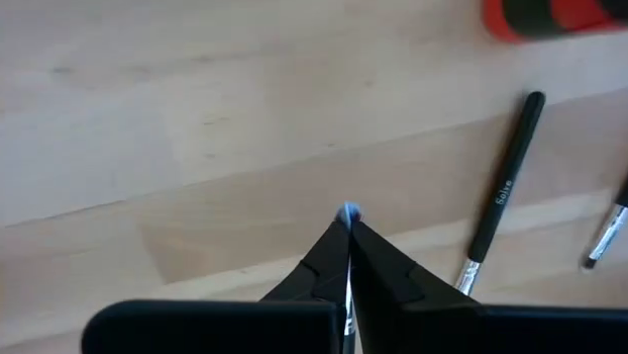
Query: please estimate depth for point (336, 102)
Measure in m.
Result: Depth: 0.14 m.
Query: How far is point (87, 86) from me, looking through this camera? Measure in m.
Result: That's 0.13 m.
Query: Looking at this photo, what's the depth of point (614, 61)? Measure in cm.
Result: I'd say 14 cm.
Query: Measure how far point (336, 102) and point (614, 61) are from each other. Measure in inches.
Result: Best guess: 5 in.
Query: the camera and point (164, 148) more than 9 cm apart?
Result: Yep
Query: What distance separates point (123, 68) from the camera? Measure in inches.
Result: Estimated at 5 in.
